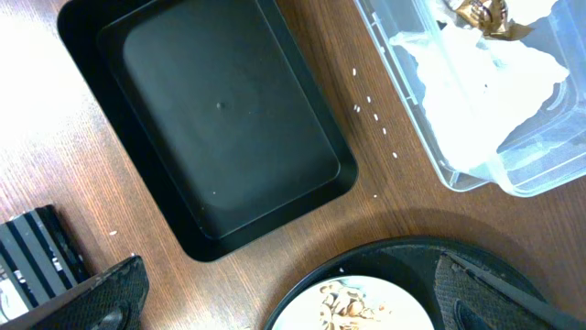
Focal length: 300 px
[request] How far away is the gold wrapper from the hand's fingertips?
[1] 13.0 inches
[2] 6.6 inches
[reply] 1
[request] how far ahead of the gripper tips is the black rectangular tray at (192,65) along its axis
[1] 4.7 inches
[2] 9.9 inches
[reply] 2
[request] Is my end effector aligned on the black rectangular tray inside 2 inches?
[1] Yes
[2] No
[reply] 2
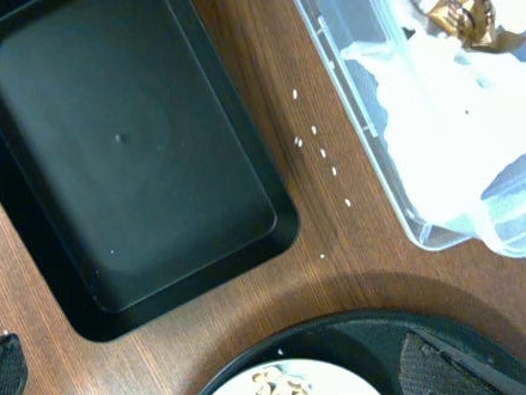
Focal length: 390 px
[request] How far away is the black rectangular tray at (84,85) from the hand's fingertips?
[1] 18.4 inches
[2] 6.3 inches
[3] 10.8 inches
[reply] 3
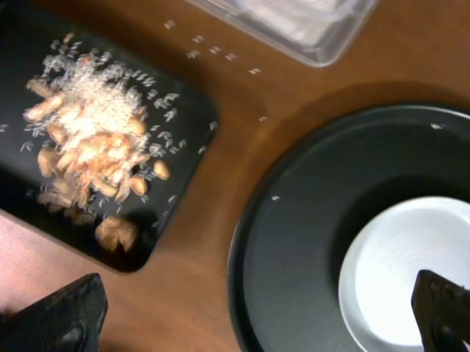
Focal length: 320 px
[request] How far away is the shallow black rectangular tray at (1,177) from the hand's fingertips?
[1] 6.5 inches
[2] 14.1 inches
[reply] 2
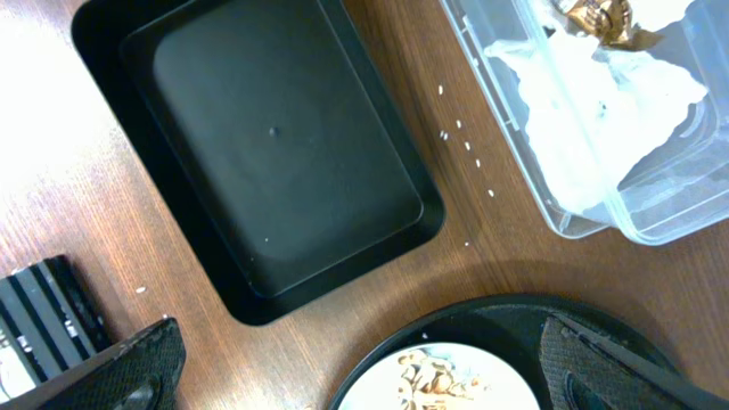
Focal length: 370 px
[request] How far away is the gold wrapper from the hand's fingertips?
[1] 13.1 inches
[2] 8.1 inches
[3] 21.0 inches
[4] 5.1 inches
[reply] 1
